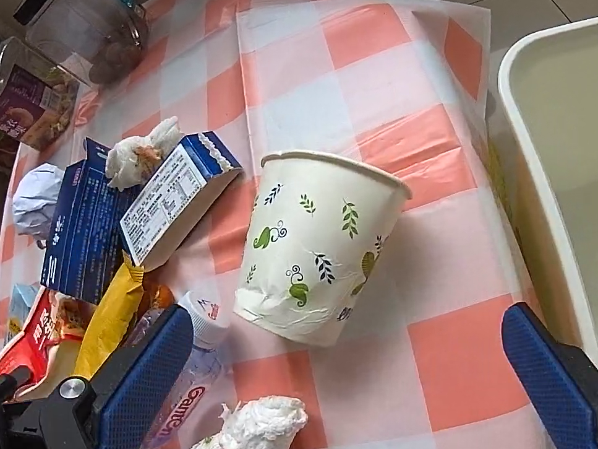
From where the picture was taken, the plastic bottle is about 7 in away.
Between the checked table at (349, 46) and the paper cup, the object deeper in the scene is the checked table.
